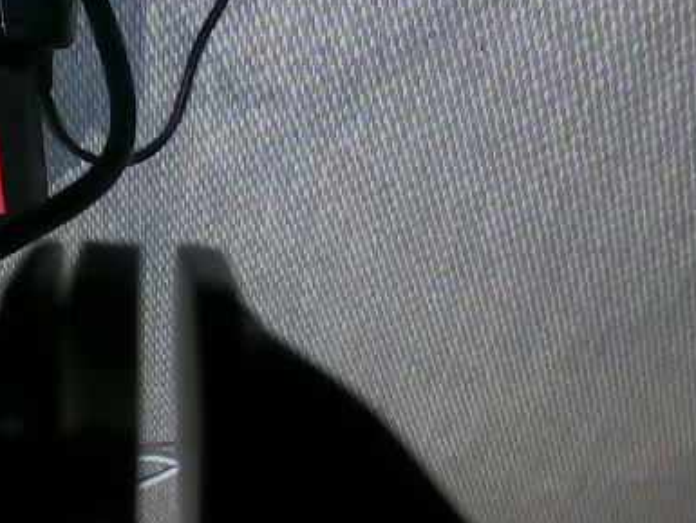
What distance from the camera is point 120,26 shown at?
66.7 centimetres

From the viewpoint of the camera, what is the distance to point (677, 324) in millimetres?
898

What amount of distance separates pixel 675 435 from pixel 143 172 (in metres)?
0.56

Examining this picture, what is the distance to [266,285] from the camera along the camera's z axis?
80.4 centimetres

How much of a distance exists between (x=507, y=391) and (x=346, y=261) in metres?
0.21

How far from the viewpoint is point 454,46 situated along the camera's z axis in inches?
28.27

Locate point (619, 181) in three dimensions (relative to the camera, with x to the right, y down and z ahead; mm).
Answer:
(192, -54, 804)

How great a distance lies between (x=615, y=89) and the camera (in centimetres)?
75.9

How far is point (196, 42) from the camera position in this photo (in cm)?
68.4

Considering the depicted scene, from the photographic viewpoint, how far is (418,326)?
2.805ft

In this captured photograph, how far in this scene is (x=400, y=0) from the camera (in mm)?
692

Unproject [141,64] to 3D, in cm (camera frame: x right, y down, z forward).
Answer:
(-14.3, -13.3, 68.5)

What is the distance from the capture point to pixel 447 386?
899 mm

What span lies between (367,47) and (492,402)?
362 millimetres

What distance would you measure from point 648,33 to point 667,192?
0.431ft

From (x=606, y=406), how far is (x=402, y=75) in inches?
15.33

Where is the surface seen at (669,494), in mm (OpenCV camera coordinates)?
(306, 232, 1029)
